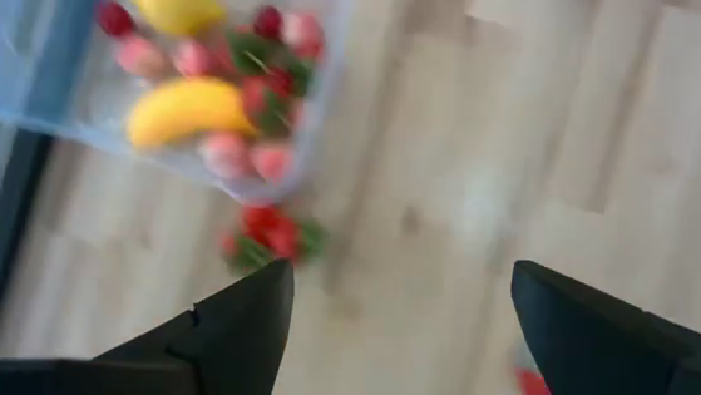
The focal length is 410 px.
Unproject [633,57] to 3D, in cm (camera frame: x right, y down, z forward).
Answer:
(20.1, -10.0, 28.0)

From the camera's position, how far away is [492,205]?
0.284 meters

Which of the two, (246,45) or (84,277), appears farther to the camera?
(84,277)

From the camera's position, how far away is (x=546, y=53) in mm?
286

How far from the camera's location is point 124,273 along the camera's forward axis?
30.6 centimetres

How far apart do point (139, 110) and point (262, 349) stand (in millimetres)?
249

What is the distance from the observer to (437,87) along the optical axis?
0.962 feet

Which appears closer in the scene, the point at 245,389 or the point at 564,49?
the point at 245,389

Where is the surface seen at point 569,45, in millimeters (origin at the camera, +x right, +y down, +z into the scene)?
(157, -109, 285)

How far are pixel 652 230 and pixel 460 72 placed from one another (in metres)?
0.174

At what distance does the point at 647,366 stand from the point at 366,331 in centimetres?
24.2

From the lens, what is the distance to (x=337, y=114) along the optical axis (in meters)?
0.299

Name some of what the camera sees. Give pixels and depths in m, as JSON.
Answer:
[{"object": "lemon", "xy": [177, 1], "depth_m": 0.272}, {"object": "banana", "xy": [188, 109], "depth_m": 0.274}]

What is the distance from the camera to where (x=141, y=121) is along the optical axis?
279mm

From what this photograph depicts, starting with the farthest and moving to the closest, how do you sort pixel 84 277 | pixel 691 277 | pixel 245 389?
pixel 84 277
pixel 691 277
pixel 245 389

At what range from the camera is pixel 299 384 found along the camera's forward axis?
0.291 meters

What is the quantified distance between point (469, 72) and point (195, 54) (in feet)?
0.628

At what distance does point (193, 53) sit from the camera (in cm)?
27.9
